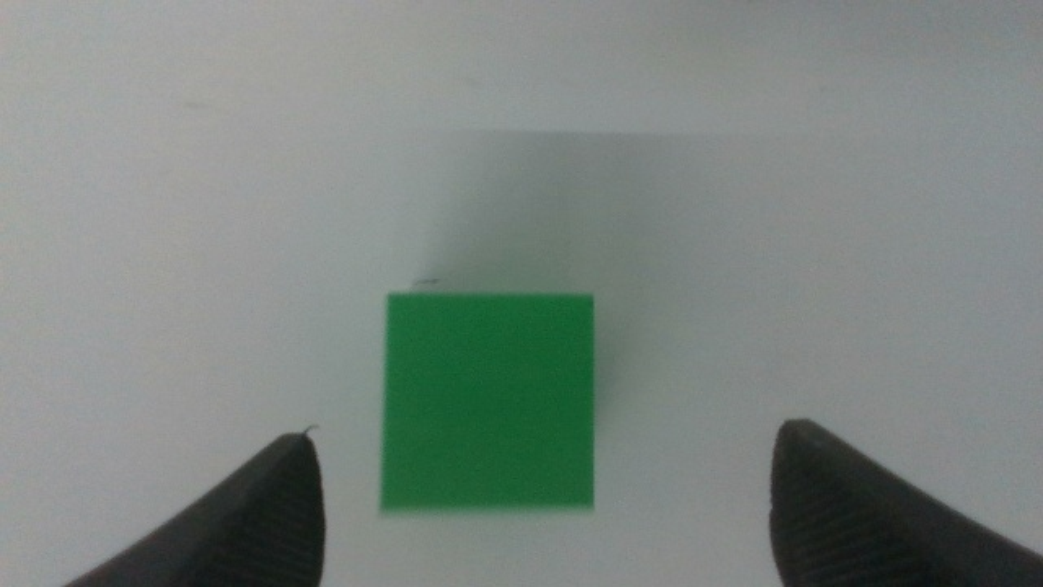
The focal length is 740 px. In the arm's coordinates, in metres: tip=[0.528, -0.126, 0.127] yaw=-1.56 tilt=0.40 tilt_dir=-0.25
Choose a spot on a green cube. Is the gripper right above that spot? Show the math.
Green cube: pixel (488, 401)
Going straight down, the gripper lands at: (516, 433)
Error right in the image ≈ -0.006 m
Error up in the image ≈ 0.008 m
Image right, in the arm's axes = (cos(yaw), sin(yaw)) = (cos(-1.56), sin(-1.56)) = (0.011, -1.000)
Image up, in the arm's axes = (-sin(yaw), cos(yaw)) = (1.000, 0.011)
Move = error right × image right + error up × image up = -0.006 × (0.011, -1.000) + 0.008 × (1.000, 0.011) = (0.008, 0.006) m
Goal = tip + move = (0.528, -0.126) + (0.008, 0.006) = (0.536, -0.120) m
Distance to move = √(0.008² + 0.006²) = 0.010 m
Lined up (within 0.02 m)? 0.010 < 0.02, so yes
